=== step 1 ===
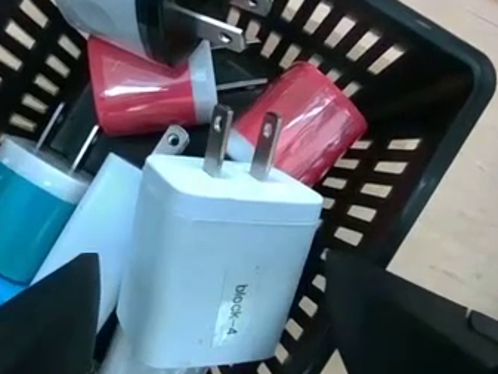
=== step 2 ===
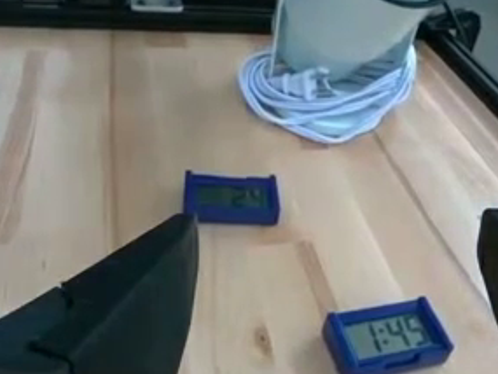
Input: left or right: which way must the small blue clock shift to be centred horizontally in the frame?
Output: Left
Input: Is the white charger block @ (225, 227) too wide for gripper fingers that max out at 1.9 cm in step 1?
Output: Yes
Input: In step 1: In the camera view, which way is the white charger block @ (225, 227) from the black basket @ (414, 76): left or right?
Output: Left
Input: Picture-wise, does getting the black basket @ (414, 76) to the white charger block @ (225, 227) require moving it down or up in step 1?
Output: Down
